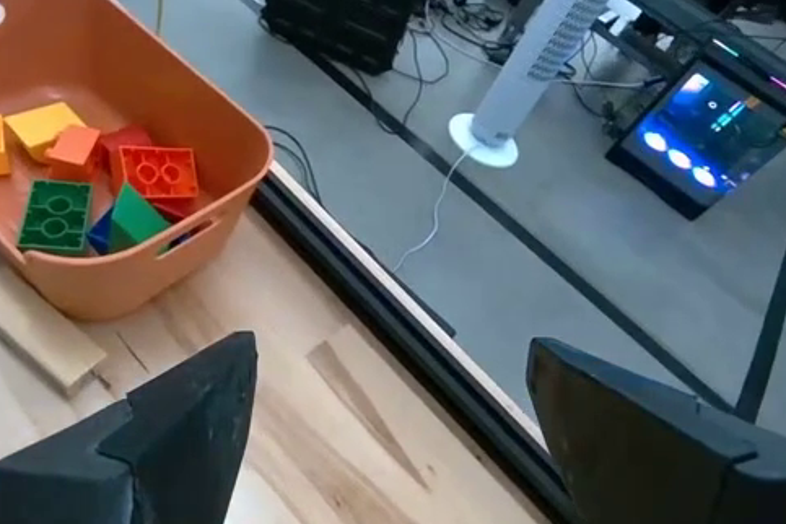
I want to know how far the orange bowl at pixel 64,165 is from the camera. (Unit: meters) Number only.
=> 0.304
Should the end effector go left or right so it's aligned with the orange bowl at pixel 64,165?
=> left
